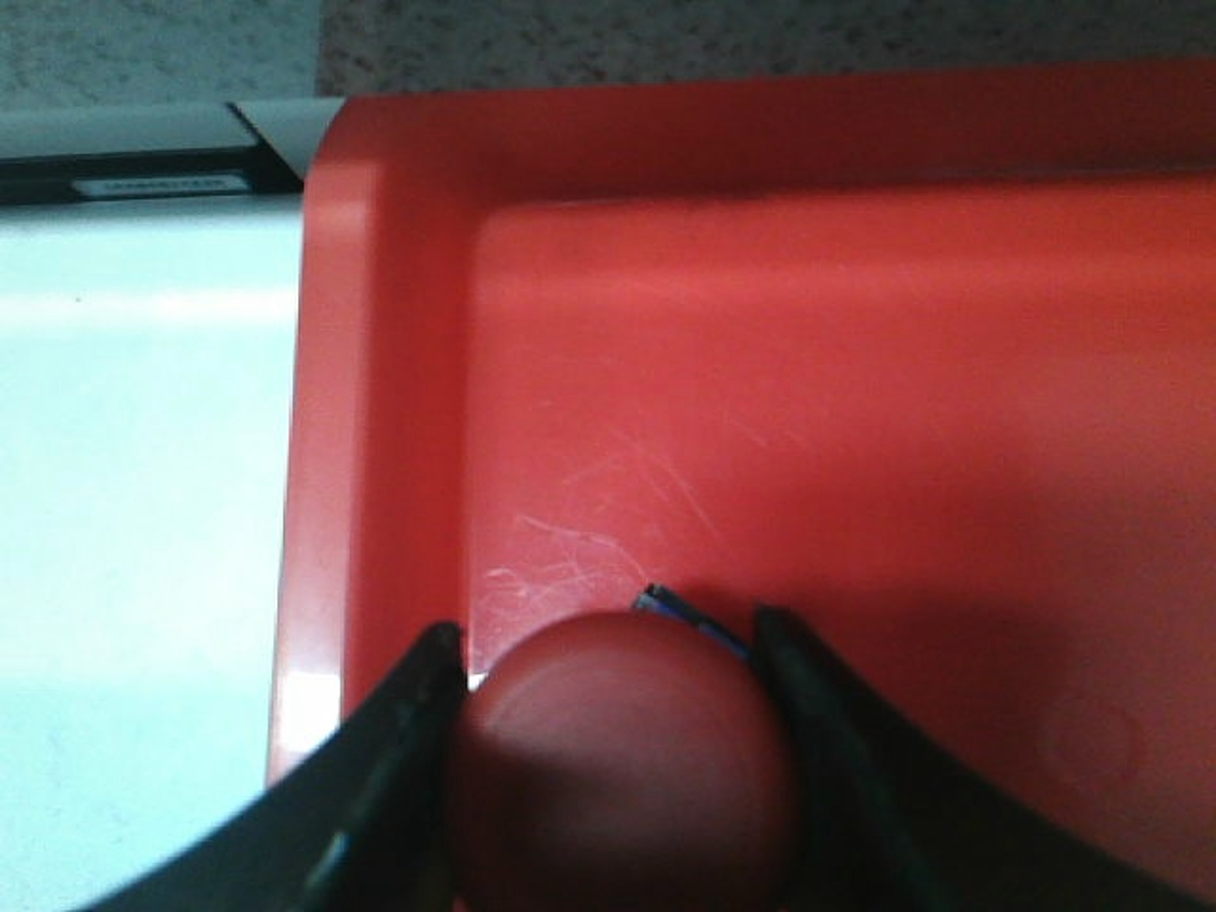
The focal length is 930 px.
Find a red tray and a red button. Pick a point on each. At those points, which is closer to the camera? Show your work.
Red tray: pixel (911, 361), depth ~ 18.4 cm
Red button: pixel (627, 762), depth ~ 9.0 cm
Comparison: 9.0 < 18.4
Closer: red button
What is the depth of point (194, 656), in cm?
18.5
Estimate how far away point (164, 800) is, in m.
0.18
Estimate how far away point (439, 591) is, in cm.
17.7
